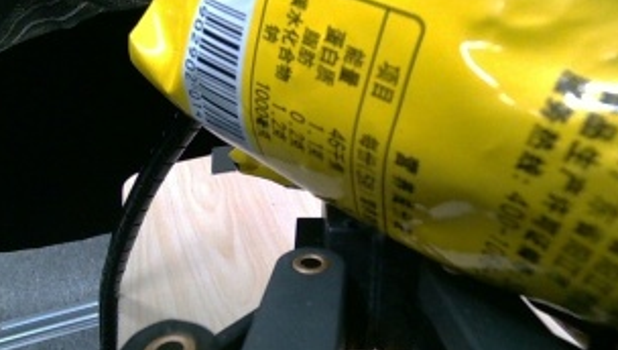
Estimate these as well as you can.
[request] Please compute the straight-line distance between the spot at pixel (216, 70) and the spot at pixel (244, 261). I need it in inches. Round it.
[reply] 9 in.
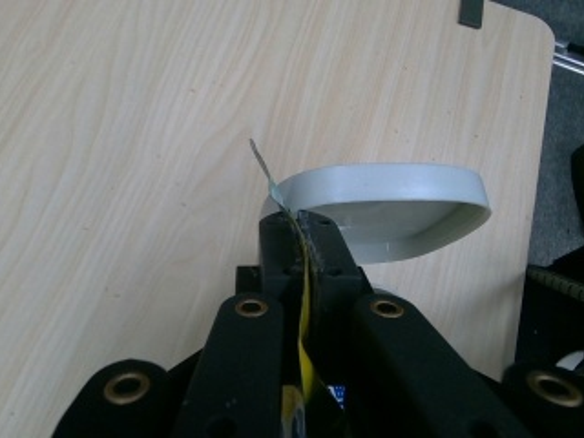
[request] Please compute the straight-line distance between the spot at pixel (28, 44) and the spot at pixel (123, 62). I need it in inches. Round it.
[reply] 3 in.
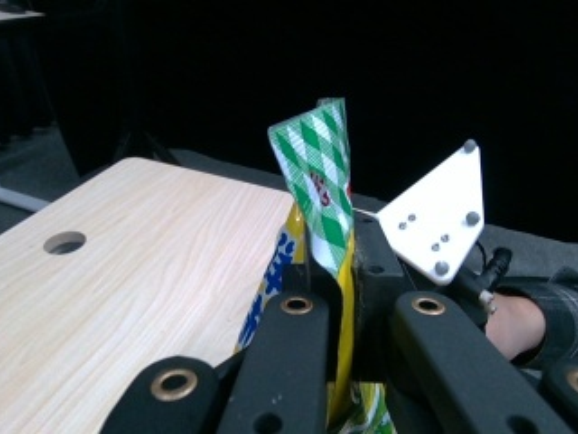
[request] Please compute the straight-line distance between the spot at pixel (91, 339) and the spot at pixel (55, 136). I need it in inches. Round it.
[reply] 90 in.
